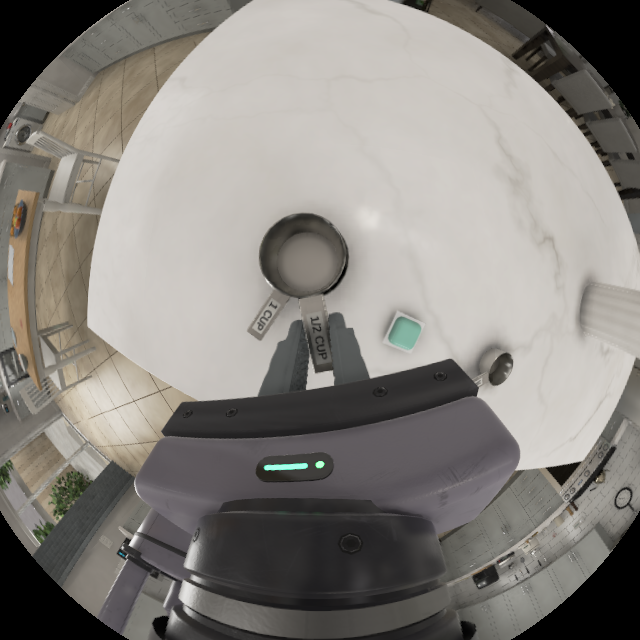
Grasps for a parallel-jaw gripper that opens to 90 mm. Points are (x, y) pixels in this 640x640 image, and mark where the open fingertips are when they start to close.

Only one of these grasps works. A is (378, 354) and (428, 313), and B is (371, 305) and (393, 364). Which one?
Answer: A

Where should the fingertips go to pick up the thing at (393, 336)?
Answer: [[381, 323], [421, 337]]

